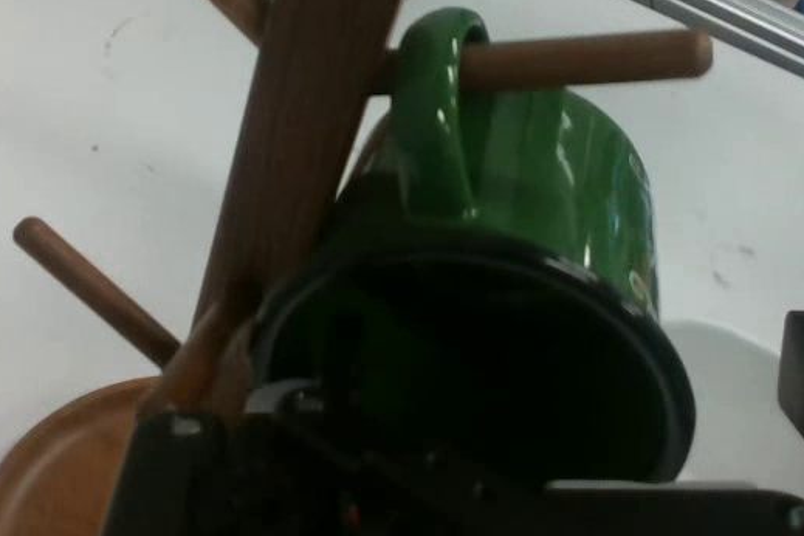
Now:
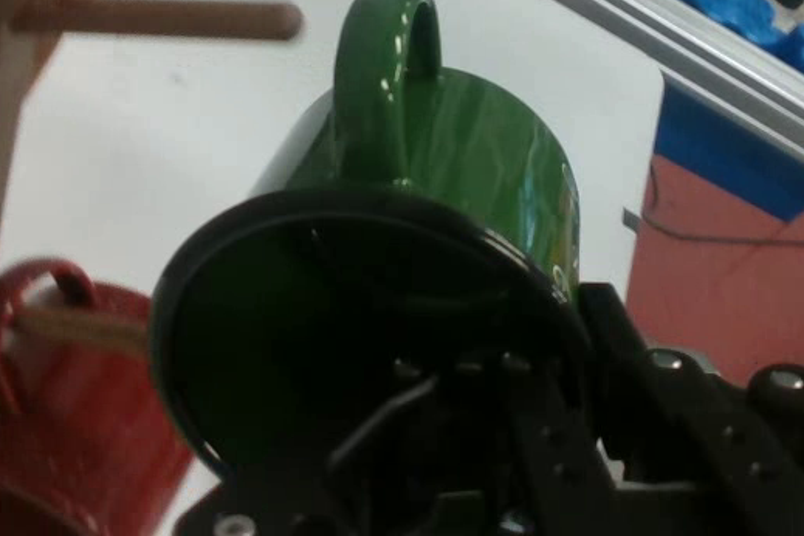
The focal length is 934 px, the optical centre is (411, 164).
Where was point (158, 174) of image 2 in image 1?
hidden
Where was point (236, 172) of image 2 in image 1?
hidden
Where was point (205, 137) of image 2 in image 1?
hidden
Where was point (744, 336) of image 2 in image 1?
out of view
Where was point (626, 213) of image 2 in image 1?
out of view
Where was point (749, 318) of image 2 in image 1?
out of view
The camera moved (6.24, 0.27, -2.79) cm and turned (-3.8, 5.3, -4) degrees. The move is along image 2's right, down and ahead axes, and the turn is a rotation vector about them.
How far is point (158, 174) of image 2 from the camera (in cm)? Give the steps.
In image 1: hidden, so can't triangulate
Estimated depth ≈ 54.4 cm
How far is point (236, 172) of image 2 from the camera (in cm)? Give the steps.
In image 1: hidden, so can't triangulate
Estimated depth ≈ 56.7 cm
